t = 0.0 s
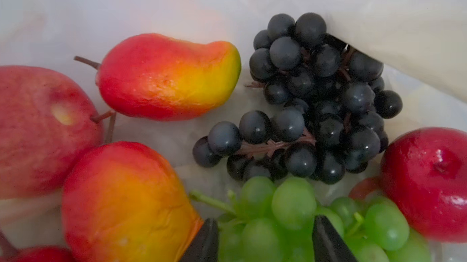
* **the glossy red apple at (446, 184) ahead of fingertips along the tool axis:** 2.0 cm
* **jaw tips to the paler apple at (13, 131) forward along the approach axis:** 1.8 cm
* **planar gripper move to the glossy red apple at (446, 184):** right by 9.0 cm, up by 0.3 cm
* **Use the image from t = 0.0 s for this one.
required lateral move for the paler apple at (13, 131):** left
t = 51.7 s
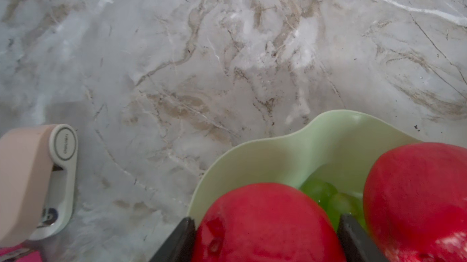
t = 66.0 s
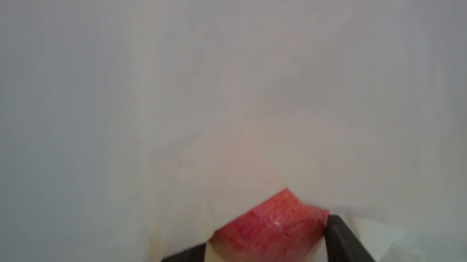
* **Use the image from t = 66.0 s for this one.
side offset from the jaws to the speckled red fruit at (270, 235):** right by 0.2 cm
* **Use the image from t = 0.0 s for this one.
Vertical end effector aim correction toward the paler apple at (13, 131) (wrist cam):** up
